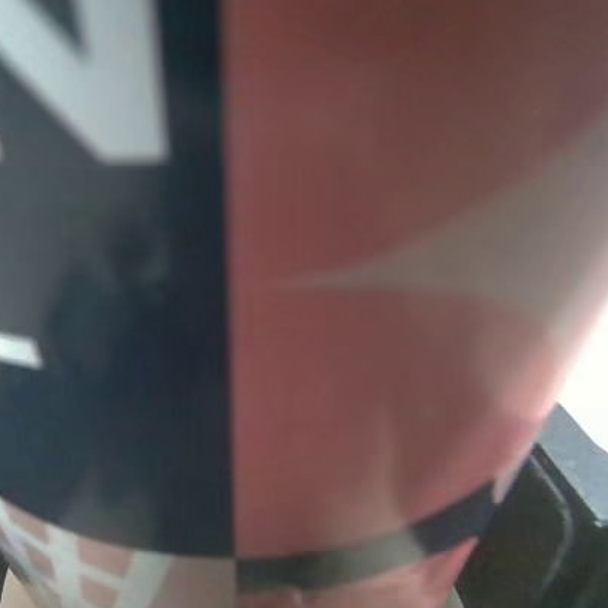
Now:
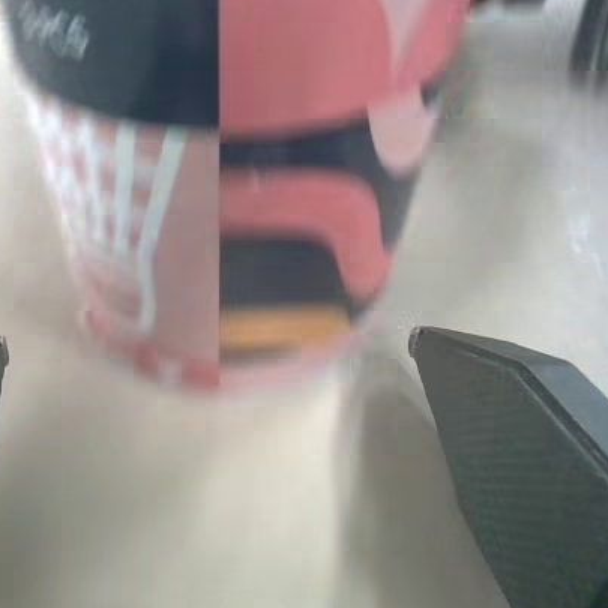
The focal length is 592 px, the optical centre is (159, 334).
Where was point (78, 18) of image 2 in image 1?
moved
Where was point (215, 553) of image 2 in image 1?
out of view
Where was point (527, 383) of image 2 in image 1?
on the gripper
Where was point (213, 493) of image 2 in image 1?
out of view
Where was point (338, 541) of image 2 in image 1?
out of view
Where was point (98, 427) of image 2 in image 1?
out of view
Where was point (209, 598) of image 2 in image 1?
out of view
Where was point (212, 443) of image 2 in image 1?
out of view
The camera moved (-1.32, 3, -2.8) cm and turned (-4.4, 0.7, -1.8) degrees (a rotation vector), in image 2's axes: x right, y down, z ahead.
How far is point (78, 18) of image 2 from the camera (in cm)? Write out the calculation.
In image 1: it moved, so can't triangulate
Depth ≈ 6.4 cm
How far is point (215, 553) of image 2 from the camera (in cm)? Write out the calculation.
In image 1: out of view, so can't triangulate
Depth ≈ 9.3 cm
